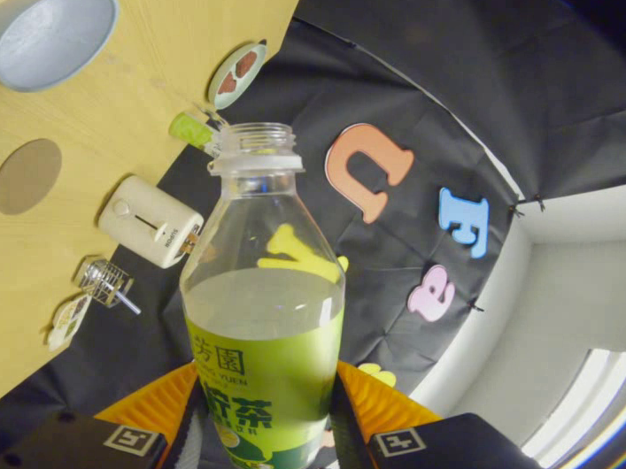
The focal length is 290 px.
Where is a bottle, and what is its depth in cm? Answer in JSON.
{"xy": [262, 273], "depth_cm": 9.3}
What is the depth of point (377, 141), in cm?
84.5
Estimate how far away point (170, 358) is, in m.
0.826
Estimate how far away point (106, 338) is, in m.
0.762
